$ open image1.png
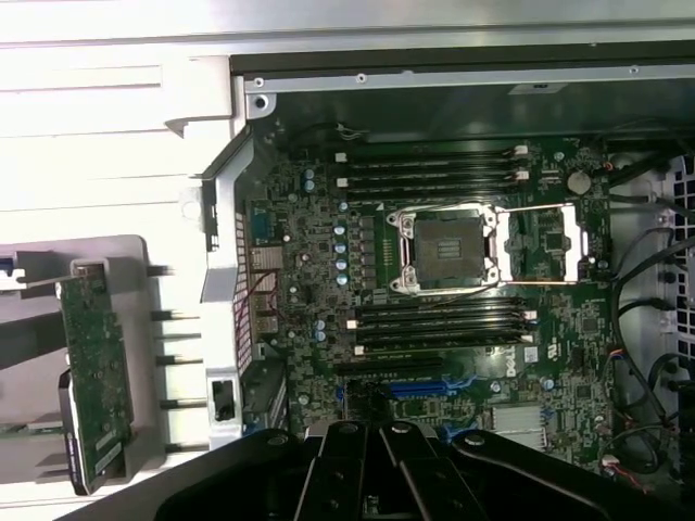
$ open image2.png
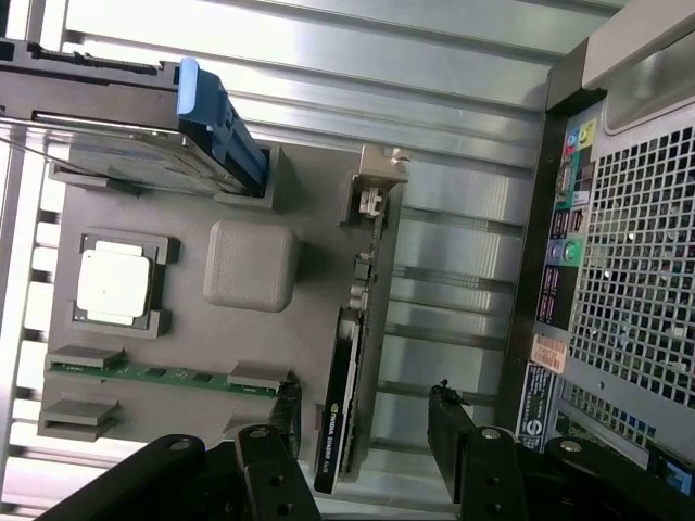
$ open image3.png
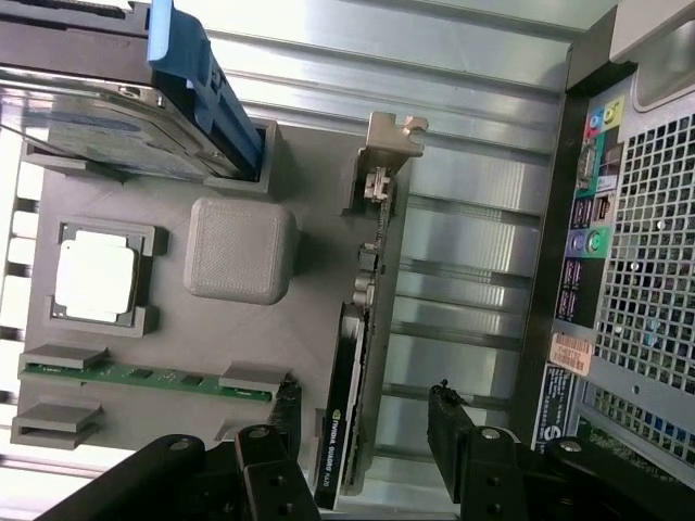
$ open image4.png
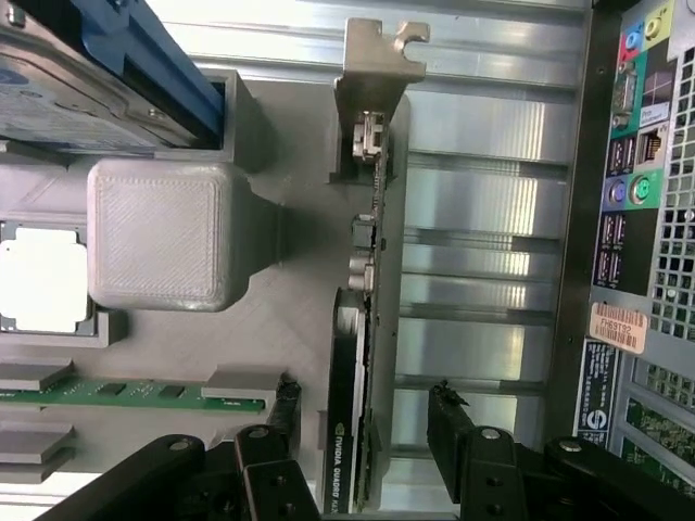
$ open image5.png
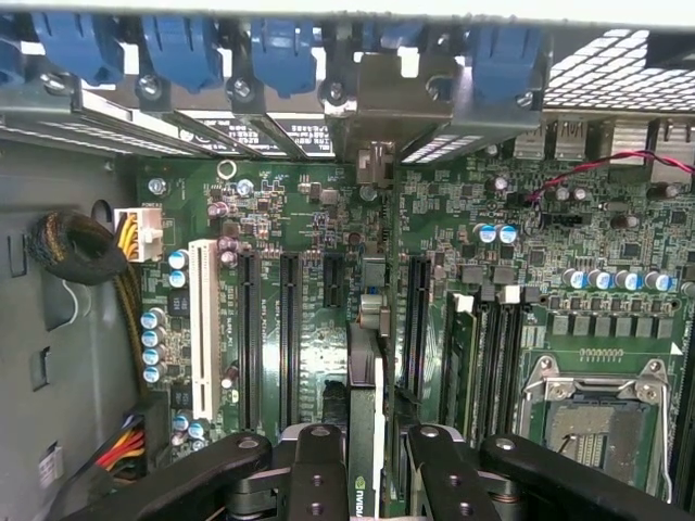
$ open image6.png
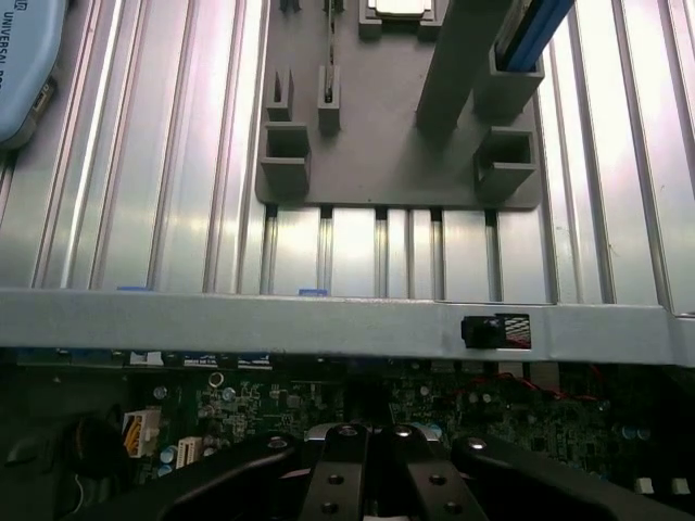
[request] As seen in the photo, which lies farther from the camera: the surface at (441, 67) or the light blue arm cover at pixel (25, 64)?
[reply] The light blue arm cover at pixel (25, 64).
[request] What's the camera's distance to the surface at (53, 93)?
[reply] 33.1 cm.
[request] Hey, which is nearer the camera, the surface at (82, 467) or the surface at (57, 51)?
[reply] The surface at (82, 467).
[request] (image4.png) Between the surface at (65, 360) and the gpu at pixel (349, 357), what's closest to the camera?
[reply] The gpu at pixel (349, 357).
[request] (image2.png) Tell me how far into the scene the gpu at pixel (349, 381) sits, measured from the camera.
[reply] 20.9 cm.
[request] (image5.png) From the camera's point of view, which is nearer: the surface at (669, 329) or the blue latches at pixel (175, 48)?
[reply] The blue latches at pixel (175, 48).
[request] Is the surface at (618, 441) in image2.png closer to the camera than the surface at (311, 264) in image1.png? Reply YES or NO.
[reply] YES.
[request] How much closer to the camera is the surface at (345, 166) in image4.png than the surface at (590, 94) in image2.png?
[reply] 5.0 cm.
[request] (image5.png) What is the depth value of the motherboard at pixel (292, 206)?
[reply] 20.4 cm.
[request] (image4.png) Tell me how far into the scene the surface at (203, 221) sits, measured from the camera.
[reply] 7.9 cm.
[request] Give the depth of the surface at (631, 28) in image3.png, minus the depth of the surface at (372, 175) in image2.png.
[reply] 3.7 cm.
